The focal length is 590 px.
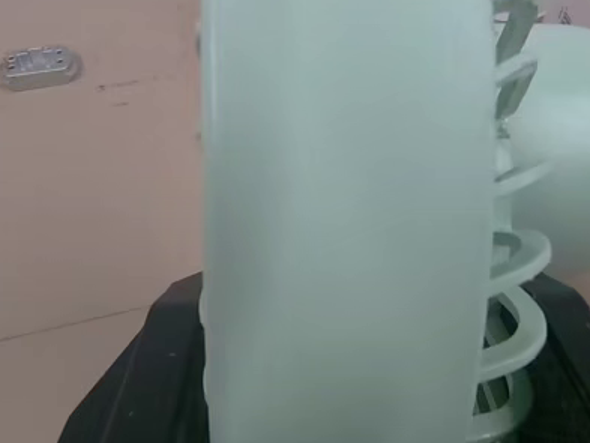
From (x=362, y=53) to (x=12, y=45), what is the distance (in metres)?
0.431

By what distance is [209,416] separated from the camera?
0.060 meters

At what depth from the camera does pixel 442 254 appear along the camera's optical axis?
5.6cm

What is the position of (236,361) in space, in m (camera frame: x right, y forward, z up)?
(-0.006, 0.056, -0.013)

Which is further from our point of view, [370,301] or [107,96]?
[107,96]

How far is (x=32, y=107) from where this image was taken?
0.382 metres

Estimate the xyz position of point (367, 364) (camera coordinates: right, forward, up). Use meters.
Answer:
(0.007, 0.056, -0.014)

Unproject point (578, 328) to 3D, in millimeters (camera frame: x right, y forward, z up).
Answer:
(33, 67, -12)

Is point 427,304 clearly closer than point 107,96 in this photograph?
Yes

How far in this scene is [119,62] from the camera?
16.26 inches

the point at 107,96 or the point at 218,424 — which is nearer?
the point at 218,424

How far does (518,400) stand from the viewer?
0.217 ft

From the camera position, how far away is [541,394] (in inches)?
2.58

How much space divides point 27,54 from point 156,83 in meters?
0.092

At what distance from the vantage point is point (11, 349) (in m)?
0.279

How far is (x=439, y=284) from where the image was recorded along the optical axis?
56 millimetres

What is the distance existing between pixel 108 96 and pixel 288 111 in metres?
0.361

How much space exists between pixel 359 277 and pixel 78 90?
1.245 feet

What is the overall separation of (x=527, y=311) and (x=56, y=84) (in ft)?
1.281

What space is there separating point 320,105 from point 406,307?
0.069ft

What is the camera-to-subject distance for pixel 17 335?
0.930ft
